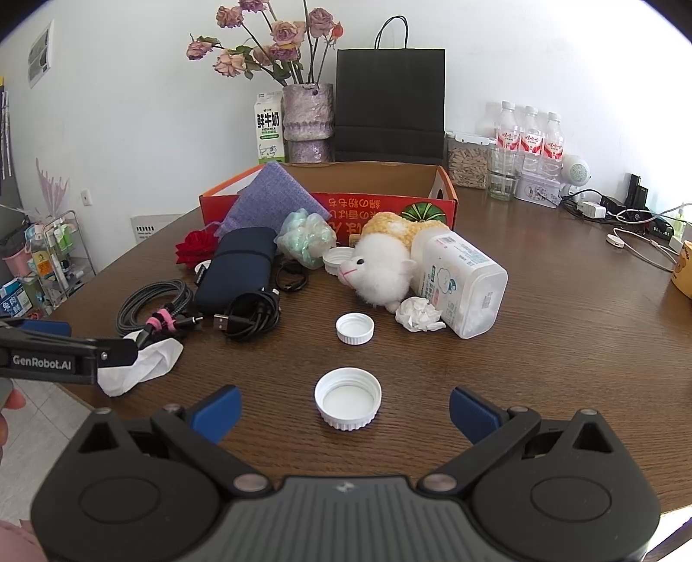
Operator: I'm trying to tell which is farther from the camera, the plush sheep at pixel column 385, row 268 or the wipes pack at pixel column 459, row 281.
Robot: plush sheep
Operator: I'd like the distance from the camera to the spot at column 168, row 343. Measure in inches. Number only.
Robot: 9.0
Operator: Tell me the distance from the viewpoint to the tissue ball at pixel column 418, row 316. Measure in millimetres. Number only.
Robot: 257
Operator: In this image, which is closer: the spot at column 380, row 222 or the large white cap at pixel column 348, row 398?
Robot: large white cap at pixel column 348, row 398
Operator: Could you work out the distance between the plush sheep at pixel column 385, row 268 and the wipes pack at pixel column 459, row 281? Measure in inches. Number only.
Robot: 2.5
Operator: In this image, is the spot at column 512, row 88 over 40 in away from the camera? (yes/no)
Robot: No
